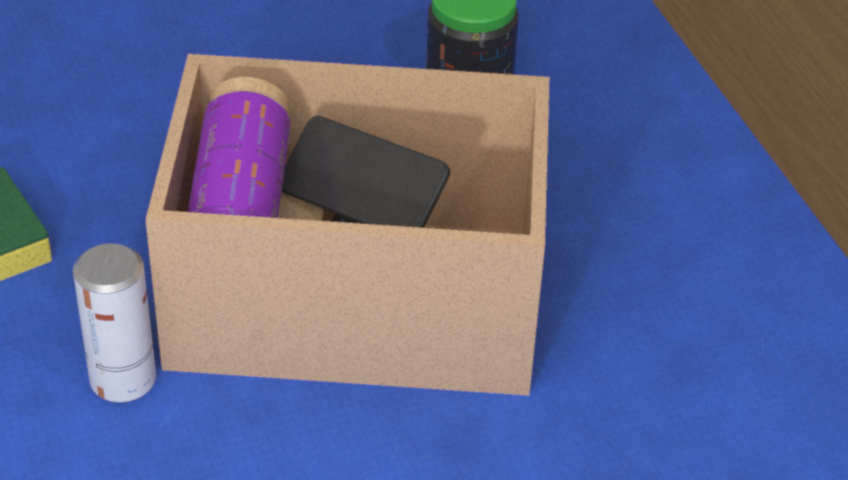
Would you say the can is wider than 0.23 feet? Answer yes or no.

No.

